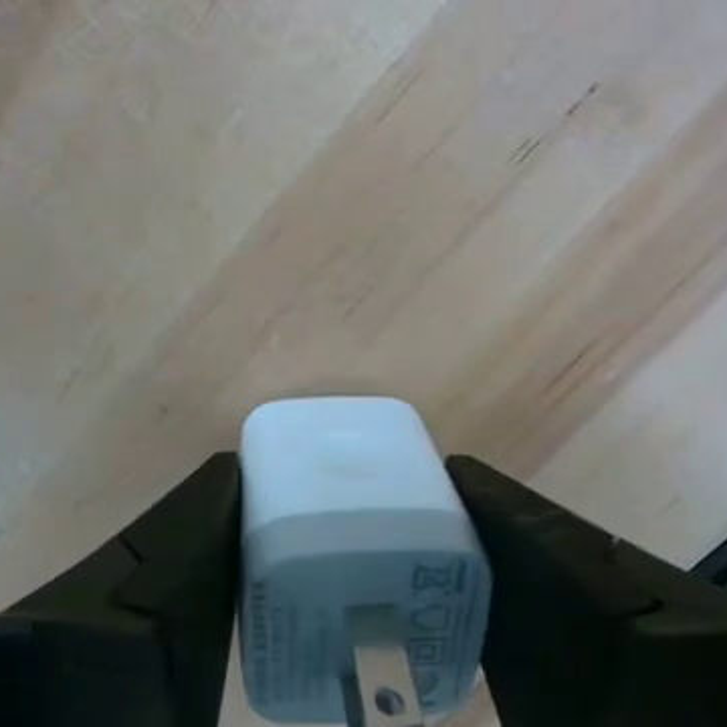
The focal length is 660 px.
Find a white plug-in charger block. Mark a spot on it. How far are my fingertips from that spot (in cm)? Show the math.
Where the fingertips would meet: at (346, 484), depth ≈ 11.0 cm
White plug-in charger block: at (358, 538), depth ≈ 7.9 cm
Forward = object depth − fingertip depth = 7.9 − 11.0 = -3.1 cm
Right of the fingertips ≈ -0.1 cm
Down from the fingertips ≈ 0.1 cm
Straight-line distance = √(forward² + right² + down²) = √((-3.1)² + (-0.1)² + 0.1²) = 3.1 cm
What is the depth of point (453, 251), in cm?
10.4
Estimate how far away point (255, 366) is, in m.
0.10
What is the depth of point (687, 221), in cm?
11.2
